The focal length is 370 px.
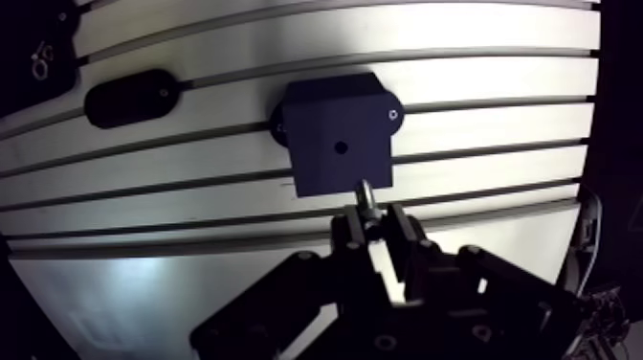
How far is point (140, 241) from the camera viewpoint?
1.327 feet

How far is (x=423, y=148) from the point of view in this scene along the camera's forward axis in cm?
33.8

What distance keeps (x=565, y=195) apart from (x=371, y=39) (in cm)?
29.7

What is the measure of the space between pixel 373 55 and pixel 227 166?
17.2 cm

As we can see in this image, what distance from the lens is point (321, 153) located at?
0.266 meters

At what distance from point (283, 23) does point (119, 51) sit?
0.528 feet

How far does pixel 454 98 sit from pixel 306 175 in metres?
0.158

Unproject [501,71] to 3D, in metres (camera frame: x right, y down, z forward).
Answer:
(0.181, -0.105, 0.296)

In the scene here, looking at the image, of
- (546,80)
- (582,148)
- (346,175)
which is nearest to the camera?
(346,175)

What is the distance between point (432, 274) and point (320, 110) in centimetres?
16.4

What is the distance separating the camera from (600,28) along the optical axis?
0.266 metres

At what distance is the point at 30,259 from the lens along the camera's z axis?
1.362 feet

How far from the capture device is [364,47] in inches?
11.56

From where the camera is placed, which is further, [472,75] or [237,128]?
[237,128]

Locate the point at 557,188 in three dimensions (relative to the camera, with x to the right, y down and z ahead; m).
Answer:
(0.290, 0.005, 0.355)

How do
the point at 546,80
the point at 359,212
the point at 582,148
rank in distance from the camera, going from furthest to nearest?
the point at 582,148 > the point at 546,80 > the point at 359,212

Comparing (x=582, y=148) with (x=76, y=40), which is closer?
(x=76, y=40)

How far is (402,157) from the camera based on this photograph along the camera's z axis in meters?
0.349

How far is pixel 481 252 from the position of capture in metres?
0.128

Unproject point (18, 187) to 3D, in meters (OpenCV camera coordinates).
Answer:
(-0.378, 0.004, 0.371)

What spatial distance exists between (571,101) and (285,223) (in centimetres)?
34.0

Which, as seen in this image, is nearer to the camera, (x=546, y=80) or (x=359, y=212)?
(x=359, y=212)

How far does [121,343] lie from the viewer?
0.496 metres
